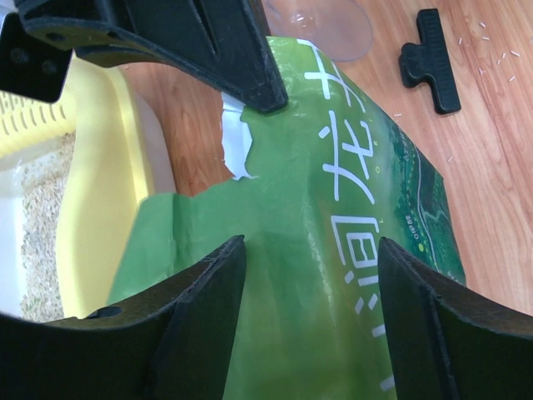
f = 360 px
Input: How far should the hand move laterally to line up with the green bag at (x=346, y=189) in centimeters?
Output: 1.5 centimeters to the right
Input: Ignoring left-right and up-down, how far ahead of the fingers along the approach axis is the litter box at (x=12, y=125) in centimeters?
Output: Approx. 19.7 centimeters
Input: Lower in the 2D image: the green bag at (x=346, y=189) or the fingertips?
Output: The fingertips
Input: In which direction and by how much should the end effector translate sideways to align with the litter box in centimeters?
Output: 29.5 centimeters to the left
